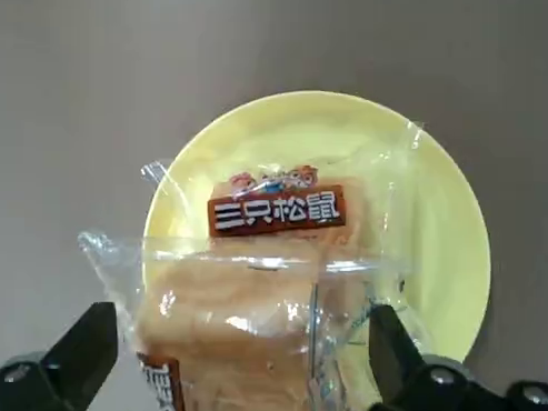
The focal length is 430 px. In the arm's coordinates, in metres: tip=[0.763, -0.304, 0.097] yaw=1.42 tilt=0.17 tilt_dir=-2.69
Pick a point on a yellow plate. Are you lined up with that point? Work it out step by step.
Yellow plate: pixel (312, 122)
Where the gripper would land: (245, 310)
Gap right in the image ≈ 0.024 m
Gap up in the image ≈ 0.077 m
Image right, in the arm's axes = (cos(yaw), sin(yaw)) = (cos(1.42), sin(1.42)) = (0.150, 0.989)
Image up, in the arm's axes = (-sin(yaw), cos(yaw)) = (-0.989, 0.150)
Move = gap right × image right + gap up × image up = 0.024 × (0.150, 0.989) + 0.077 × (-0.989, 0.150) = (-0.073, 0.035) m
New position = tip + move = (0.763, -0.304) + (-0.073, 0.035) = (0.690, -0.269) m
Distance to move = √((-0.073)² + 0.035²) = 0.081 m
Lined up (within 0.02 m)? 0.081 ≥ 0.02, so no
